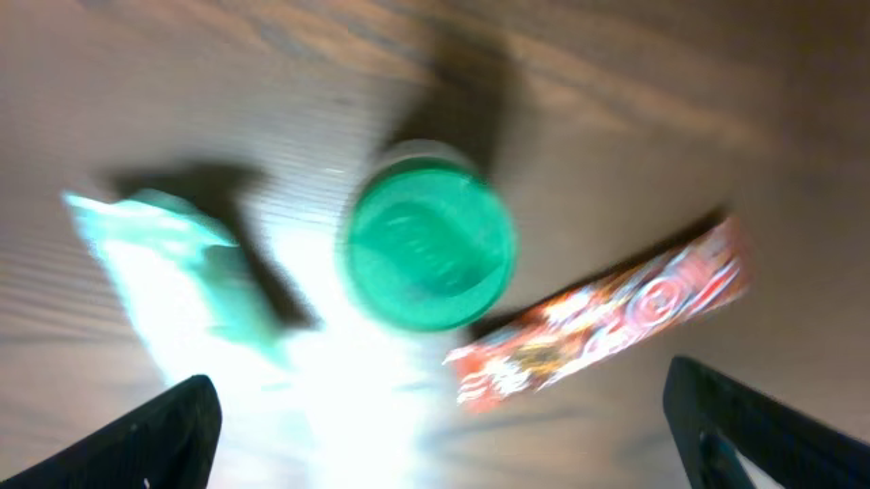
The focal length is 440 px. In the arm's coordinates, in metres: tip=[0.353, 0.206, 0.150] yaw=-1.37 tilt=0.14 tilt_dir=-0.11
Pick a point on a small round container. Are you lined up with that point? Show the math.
Small round container: at (427, 256)
Going straight down, the gripper lands at: (423, 288)
Error right in the picture: about 0.002 m
Error up in the picture: about 0.013 m
Picture right, in the arm's axes = (cos(yaw), sin(yaw)) = (cos(-1.37), sin(-1.37)) = (0.199, -0.980)
Picture up, in the arm's axes = (-sin(yaw), cos(yaw)) = (0.980, 0.199)
Move = error right * picture right + error up * picture up = 0.002 * (0.199, -0.980) + 0.013 * (0.980, 0.199) = (0.013, 0.001) m
Target = tip + move = (0.353, 0.206) + (0.013, 0.001) = (0.366, 0.207) m
Distance to move = sqrt(0.013^2 + 0.001^2) = 0.013 m
Lined up (within 0.02 m)? 0.013 < 0.02, so yes
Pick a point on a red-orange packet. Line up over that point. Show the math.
Red-orange packet: at (585, 325)
Going straight down, the gripper lands at: (423, 288)
Error right in the picture: about 0.096 m
Error up in the picture: about -0.059 m
Picture right, in the arm's axes = (cos(yaw), sin(yaw)) = (cos(-1.37), sin(-1.37)) = (0.199, -0.980)
Picture up, in the arm's axes = (-sin(yaw), cos(yaw)) = (0.980, 0.199)
Move = error right * picture right + error up * picture up = 0.096 * (0.199, -0.980) + (-0.059) * (0.980, 0.199) = (-0.039, -0.106) m
Target = tip + move = (0.353, 0.206) + (-0.039, -0.106) = (0.314, 0.100) m
Distance to move = sqrt((-0.039)^2 + (-0.106)^2) = 0.113 m
Lined up before moving (within 0.02 m)? 0.113 >= 0.02, so no
